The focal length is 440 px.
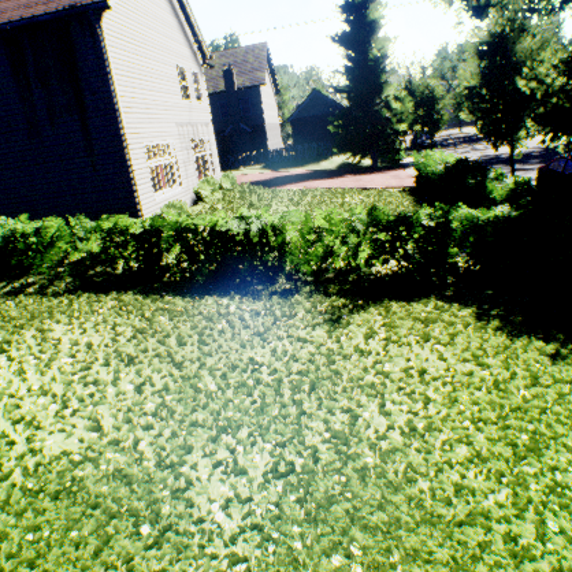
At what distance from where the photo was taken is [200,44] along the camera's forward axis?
2073 centimetres

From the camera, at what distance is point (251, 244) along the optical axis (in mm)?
9851

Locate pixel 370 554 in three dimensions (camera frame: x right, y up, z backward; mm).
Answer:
(679, -2174, -3922)

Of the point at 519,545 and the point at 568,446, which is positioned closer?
the point at 519,545

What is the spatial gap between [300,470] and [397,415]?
4.80 feet

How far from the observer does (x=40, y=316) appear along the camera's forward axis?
839 cm

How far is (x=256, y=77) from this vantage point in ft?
125

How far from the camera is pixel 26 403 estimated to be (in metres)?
5.96

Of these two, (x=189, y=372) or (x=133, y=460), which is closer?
(x=133, y=460)

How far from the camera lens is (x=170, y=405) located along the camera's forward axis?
575 centimetres

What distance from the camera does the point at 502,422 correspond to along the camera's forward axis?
214 inches

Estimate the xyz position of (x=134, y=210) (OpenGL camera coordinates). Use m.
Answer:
(-5.01, 2.54, -14.07)

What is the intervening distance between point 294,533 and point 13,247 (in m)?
10.2

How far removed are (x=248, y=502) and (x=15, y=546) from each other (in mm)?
2013

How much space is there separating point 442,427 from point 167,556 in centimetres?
327

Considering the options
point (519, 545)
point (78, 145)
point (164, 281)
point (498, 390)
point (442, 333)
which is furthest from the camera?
point (78, 145)

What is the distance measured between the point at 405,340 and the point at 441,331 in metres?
0.65

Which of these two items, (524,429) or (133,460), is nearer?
(133,460)

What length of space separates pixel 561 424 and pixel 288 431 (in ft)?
10.3

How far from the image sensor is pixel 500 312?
8.30 metres

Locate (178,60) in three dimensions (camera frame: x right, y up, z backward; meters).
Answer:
(-4.77, 10.00, -18.19)

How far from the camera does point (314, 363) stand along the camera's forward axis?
658 centimetres

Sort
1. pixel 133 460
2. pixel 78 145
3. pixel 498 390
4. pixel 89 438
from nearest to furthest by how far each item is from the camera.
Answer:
pixel 133 460
pixel 89 438
pixel 498 390
pixel 78 145
